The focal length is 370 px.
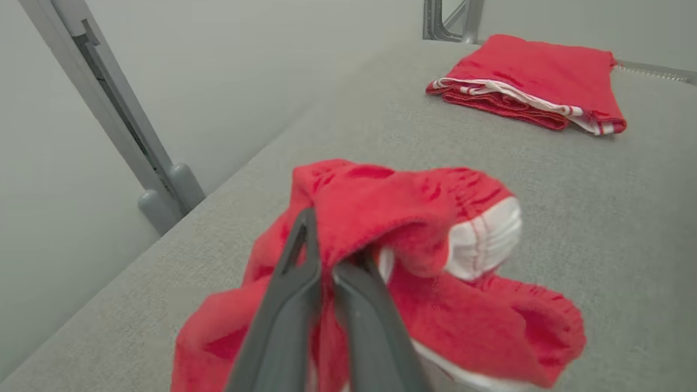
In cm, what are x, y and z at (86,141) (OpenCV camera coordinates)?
(-37.7, -7.9, 50.8)

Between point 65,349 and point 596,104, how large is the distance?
0.624 meters

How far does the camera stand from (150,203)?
2.050 ft

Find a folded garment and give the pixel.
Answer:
(528,79)

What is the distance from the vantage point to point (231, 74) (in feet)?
2.261

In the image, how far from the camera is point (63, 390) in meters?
0.268

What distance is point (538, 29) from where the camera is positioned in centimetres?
94.8

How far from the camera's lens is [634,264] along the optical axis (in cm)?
31.3

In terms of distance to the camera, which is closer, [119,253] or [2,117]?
[2,117]

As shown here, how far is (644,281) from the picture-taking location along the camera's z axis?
0.302 m

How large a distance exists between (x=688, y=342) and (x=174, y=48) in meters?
0.708

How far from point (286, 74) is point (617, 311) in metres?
0.719

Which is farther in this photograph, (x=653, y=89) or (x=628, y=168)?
(x=653, y=89)

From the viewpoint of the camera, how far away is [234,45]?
67.4cm

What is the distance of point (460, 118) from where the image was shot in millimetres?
493

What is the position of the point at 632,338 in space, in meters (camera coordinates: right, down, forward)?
(0.208, 0.105, 0.268)

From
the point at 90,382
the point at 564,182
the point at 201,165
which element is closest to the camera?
the point at 90,382

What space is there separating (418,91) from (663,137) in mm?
310
